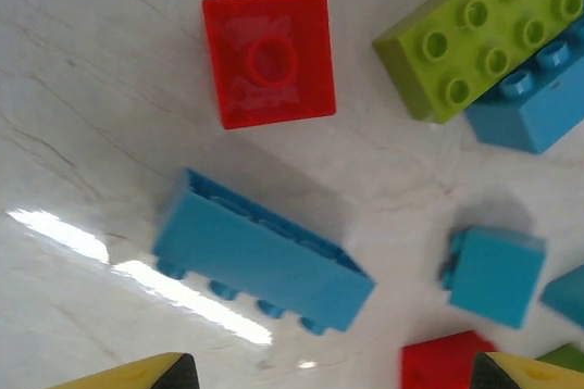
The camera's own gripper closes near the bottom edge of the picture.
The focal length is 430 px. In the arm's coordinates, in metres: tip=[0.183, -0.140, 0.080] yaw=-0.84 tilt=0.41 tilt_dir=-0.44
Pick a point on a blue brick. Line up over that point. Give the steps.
Blue brick: pixel (261, 251)
Going straight down, the gripper lands at: (288, 302)
Error right in the picture ≈ -0.007 m
Error up in the picture ≈ 0.018 m
Picture right, in the arm's axes = (cos(yaw), sin(yaw)) = (cos(-0.84), sin(-0.84)) = (0.667, -0.745)
Picture up, in the arm's axes = (-sin(yaw), cos(yaw)) = (0.745, 0.667)
Move = error right × picture right + error up × picture up = -0.007 × (0.667, -0.745) + 0.018 × (0.745, 0.667) = (0.009, 0.017) m
New position = tip + move = (0.183, -0.140) + (0.009, 0.017) = (0.192, -0.123) m
Distance to move = √(0.009² + 0.017²) = 0.019 m
Lined up before the move (within 0.02 m)? 0.019 < 0.02, so yes
